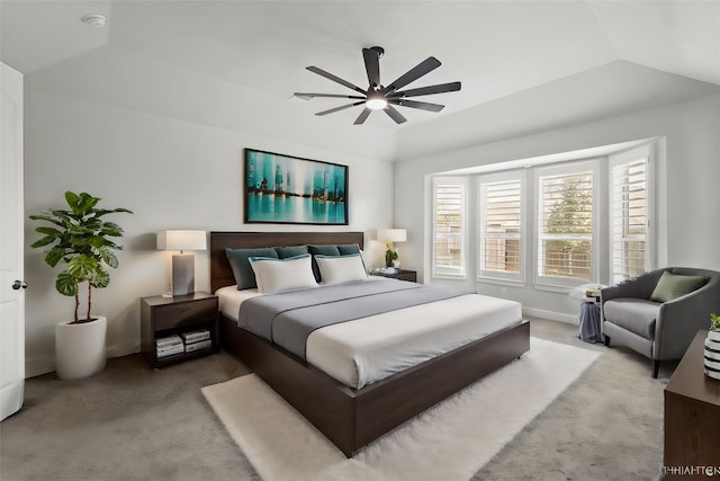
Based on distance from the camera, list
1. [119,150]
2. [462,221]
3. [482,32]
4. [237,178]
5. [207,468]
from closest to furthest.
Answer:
[207,468], [482,32], [119,150], [237,178], [462,221]

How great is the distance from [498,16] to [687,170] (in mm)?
2565

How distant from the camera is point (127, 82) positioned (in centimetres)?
324

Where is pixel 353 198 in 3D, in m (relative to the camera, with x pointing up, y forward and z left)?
(0.70, 5.52, 0.10)

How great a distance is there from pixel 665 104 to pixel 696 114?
0.93 ft

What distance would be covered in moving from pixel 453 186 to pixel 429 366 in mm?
4080

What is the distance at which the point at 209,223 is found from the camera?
4.03 m

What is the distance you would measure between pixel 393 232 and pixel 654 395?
373 cm

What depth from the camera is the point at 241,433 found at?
83.5 inches

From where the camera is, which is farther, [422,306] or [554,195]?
[554,195]

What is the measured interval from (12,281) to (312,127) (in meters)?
3.45

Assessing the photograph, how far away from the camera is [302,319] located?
8.24ft

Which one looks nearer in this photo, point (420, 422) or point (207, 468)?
point (207, 468)

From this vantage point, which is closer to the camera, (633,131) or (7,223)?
(7,223)

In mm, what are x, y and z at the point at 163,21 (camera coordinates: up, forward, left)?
(1734, 2625, 1560)

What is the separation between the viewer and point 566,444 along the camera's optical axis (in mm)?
2000

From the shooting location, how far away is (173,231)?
3408mm

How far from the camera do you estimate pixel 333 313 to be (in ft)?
8.65

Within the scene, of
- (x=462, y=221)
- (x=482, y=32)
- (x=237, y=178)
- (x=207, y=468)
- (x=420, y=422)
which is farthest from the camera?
(x=462, y=221)

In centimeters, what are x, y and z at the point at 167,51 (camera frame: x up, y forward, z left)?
(175, 306, 179)

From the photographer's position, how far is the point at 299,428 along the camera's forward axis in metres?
2.16

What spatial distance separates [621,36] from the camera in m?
2.69

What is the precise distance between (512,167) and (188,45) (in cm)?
445
